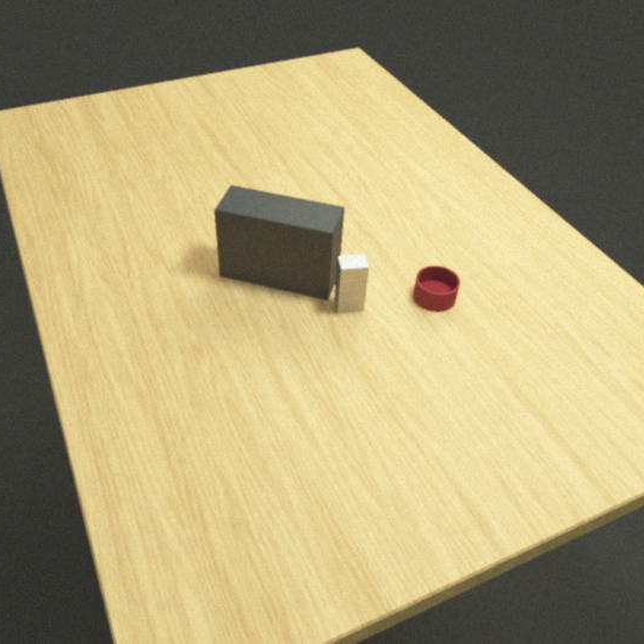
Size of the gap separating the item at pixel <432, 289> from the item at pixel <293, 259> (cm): 8.4
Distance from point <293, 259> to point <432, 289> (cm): 15.7
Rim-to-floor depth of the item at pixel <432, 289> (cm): 2.0
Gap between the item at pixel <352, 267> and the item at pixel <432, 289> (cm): 5.7
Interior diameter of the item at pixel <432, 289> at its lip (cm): 4.2
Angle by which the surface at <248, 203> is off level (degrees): 0
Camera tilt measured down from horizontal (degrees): 45
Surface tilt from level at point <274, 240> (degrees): 90
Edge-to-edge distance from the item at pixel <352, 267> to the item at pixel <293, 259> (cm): 0.5
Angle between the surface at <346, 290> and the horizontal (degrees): 90
